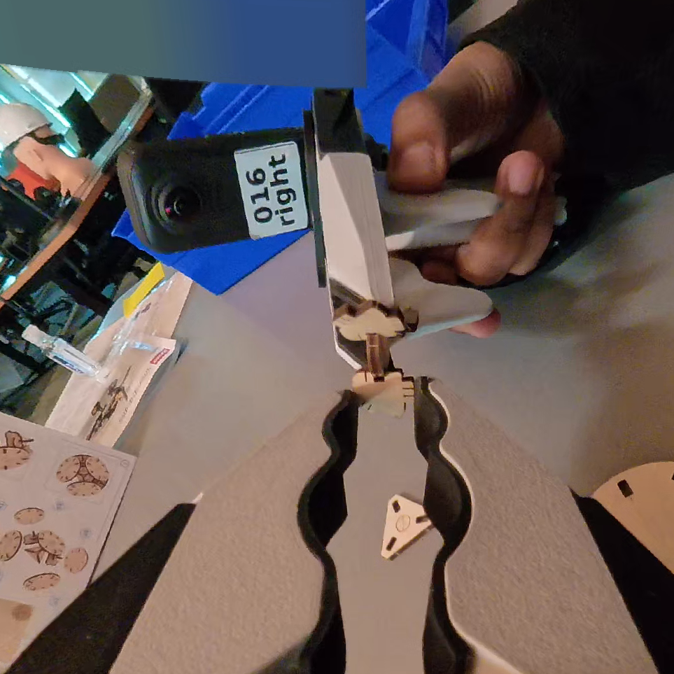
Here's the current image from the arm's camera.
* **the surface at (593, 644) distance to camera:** 62 millimetres.
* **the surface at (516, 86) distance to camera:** 242 millimetres.
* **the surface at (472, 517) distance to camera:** 86 millimetres.
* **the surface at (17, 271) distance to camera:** 2558 millimetres.
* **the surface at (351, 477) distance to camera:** 274 millimetres.
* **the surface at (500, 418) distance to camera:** 229 millimetres.
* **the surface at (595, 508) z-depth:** 86 millimetres.
